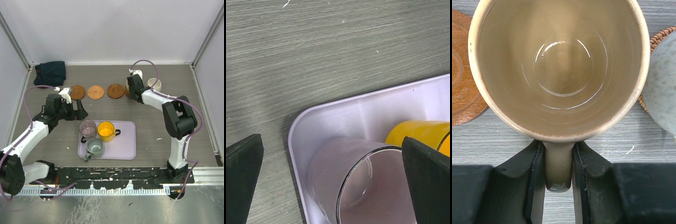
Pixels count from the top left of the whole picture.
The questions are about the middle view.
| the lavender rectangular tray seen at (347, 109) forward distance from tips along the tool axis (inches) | 3.6 |
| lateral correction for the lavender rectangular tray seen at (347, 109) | right |
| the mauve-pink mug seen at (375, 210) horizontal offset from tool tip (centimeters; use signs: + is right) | +4.3 |
